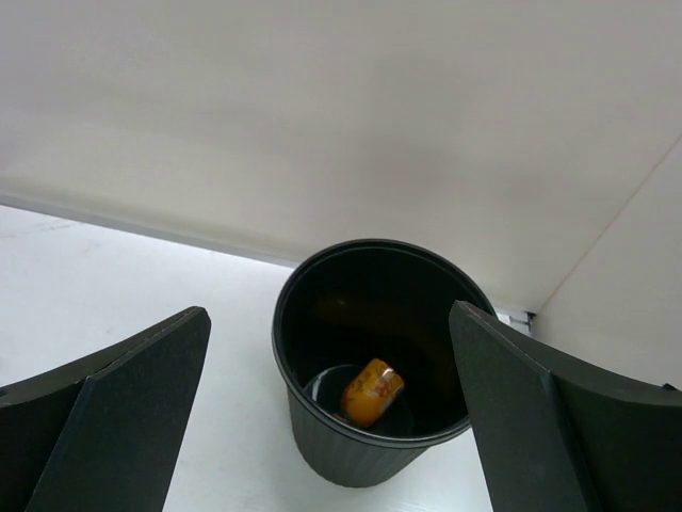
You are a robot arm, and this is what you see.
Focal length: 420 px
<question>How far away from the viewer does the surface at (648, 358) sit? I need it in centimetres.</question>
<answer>51.2 centimetres</answer>
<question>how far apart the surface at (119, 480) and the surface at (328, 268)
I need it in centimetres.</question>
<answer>40.1 centimetres</answer>
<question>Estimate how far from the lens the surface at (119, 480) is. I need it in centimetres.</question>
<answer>9.0 centimetres</answer>
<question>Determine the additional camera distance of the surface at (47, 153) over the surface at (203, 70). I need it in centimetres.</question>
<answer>17.2 centimetres</answer>
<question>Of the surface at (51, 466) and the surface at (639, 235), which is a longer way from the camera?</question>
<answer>The surface at (639, 235)</answer>
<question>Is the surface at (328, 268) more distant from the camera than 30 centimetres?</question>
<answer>Yes</answer>
